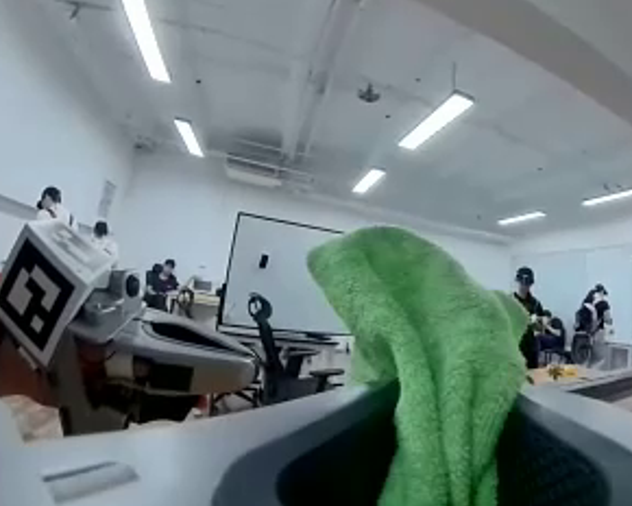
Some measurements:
Question: Between the spot at (423, 402) and the point at (151, 206), how far is it? Use centimeters. No need to be exact.
Answer: 692 centimetres

Question: Estimate the real-world distance between the point at (454, 188) and the point at (234, 49). Use centimeters. No need to be exact.
Answer: 413 centimetres

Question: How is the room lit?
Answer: Brightly, by ceiling lights

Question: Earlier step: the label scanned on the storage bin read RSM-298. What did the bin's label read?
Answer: RSM-298

Question: What's the range from the camera to the point at (234, 49)? Use centimeters. No need to be exact.
Answer: 349 centimetres

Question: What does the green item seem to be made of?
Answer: Fluffy, towel-like fabric

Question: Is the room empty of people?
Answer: No

